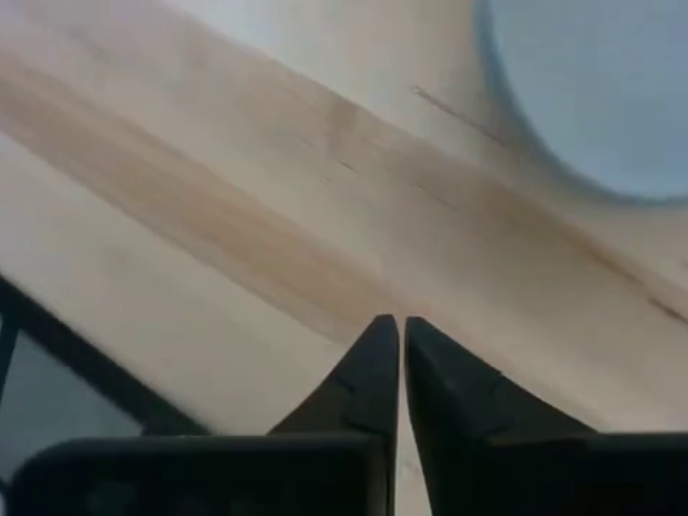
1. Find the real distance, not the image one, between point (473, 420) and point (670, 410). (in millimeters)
~105 mm
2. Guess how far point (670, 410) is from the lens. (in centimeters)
~13.0 cm
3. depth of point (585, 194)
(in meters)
~0.127 m
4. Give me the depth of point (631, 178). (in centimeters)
~12.1 cm
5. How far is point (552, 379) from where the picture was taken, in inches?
~5.5 in
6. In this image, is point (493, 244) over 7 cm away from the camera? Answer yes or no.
Yes
